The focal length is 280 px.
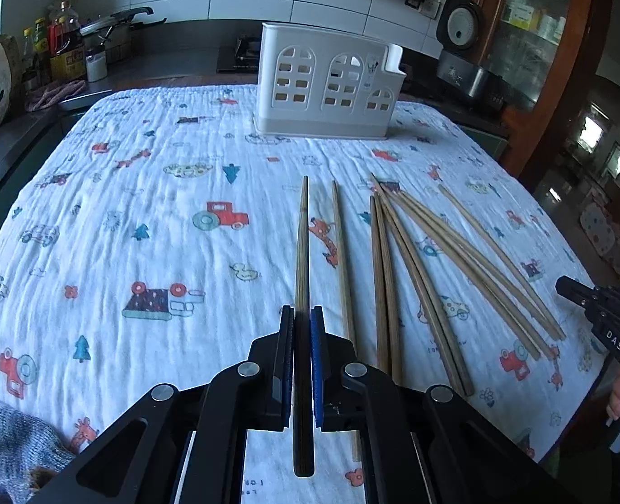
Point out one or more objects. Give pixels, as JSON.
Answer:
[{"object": "chopstick", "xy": [301, 268]}]

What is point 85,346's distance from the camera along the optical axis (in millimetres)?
128

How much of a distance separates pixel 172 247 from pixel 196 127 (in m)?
0.21

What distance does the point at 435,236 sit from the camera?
0.808 ft

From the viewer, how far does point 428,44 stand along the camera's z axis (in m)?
1.00

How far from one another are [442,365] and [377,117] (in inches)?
12.75

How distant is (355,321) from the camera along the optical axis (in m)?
0.18

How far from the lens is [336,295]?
193 mm

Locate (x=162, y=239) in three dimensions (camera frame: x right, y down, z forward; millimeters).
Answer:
(-115, -9, 195)

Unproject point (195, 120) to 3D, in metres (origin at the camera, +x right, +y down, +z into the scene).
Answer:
(-0.159, -0.183, 0.335)

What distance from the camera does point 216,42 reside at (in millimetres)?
812

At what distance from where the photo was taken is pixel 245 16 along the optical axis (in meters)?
0.78

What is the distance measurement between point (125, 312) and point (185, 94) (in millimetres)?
423

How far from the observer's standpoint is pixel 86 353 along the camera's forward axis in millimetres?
125

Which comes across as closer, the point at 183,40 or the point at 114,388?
the point at 114,388

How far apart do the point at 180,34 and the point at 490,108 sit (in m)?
1.27

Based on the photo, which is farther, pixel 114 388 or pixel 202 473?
pixel 114 388

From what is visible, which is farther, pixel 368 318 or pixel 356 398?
pixel 368 318
